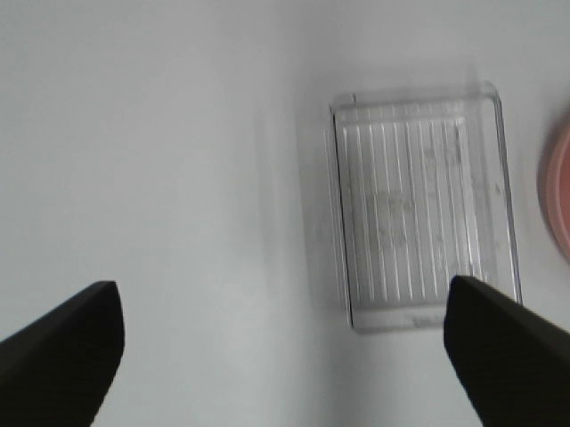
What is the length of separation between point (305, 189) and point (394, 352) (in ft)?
0.529

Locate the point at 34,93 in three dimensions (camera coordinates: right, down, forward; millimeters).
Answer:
(-224, -90, 399)

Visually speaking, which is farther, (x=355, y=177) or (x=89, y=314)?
(x=355, y=177)

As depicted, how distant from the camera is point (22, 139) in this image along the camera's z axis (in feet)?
1.297

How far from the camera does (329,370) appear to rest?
0.382 meters

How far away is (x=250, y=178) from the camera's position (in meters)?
0.394

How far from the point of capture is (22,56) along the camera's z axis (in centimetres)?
40.1

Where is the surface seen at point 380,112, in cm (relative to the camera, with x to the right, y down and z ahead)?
(8.8, -7.4, 39.9)

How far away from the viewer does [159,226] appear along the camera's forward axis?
15.36 inches

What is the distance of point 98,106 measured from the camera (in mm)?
398

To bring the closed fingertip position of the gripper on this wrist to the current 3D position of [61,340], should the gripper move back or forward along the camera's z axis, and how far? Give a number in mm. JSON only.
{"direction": "back", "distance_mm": 31}

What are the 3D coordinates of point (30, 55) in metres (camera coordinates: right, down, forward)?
(-0.228, -0.125, 0.401)

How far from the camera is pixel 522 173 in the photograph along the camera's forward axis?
0.396 metres

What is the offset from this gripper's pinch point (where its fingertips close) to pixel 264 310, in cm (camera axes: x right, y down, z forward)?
(-1.7, 7.1, 26.5)

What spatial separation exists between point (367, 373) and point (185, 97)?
292 mm

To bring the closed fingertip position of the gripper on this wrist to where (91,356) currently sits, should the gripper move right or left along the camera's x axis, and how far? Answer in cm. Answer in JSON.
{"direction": "left", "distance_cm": 4.4}

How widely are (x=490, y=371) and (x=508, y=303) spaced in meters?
0.016

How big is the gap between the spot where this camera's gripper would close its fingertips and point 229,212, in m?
0.275

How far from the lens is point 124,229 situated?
39.0 cm

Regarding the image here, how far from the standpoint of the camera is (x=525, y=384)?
3.42 inches

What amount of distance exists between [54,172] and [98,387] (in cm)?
33.5

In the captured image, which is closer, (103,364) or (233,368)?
(103,364)

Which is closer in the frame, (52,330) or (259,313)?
(52,330)

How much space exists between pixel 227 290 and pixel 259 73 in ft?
0.647

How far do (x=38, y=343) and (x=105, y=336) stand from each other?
0.081 feet
